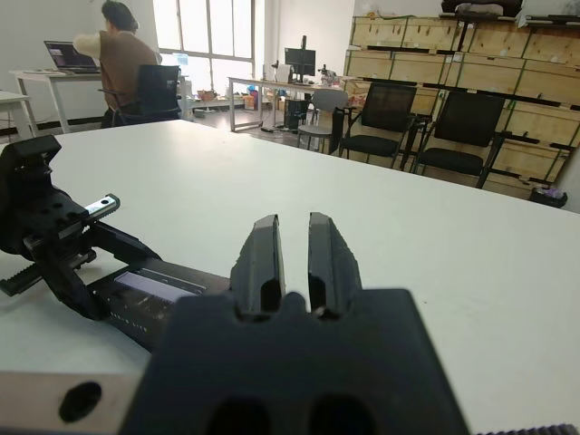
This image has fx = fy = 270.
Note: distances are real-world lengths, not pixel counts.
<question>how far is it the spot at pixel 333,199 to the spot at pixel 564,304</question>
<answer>0.31 metres.</answer>
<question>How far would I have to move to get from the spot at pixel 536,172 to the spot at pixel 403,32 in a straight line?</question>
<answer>1.78 metres.</answer>
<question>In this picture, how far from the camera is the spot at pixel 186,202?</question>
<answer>0.39 metres.</answer>
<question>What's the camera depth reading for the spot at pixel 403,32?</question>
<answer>2.59 metres.</answer>
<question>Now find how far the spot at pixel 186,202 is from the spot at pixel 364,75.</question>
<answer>3.11 metres.</answer>
